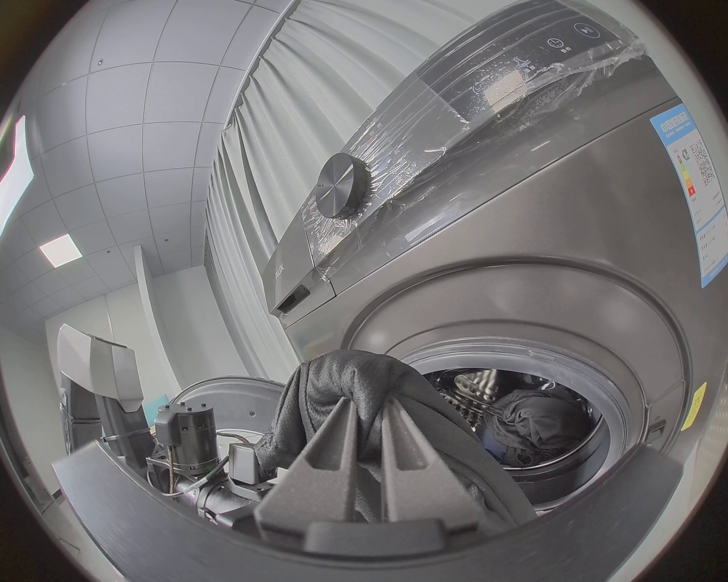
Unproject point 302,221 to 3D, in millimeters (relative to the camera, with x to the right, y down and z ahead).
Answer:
(-80, -88, 241)

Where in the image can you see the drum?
(540, 425)

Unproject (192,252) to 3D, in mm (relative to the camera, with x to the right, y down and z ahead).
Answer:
(-3426, -748, 3103)

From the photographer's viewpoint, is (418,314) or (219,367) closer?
(418,314)

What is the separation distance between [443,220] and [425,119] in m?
0.075

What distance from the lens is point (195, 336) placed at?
2977mm

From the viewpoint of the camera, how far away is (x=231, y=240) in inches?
60.86

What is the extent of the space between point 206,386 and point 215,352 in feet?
12.835

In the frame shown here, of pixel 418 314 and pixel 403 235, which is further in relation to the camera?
pixel 418 314

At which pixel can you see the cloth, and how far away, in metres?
(358, 379), 0.076 metres

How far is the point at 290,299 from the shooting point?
30.6 cm

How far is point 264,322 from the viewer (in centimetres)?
148.3

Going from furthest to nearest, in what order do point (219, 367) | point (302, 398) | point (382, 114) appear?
point (219, 367)
point (382, 114)
point (302, 398)

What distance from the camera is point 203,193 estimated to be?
211.3 centimetres

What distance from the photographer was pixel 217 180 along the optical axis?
1.620m

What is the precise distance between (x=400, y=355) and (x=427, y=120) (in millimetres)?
218

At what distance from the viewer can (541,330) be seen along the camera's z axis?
0.114 m

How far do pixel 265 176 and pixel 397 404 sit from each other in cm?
155.6

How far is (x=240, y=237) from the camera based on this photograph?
1383 millimetres
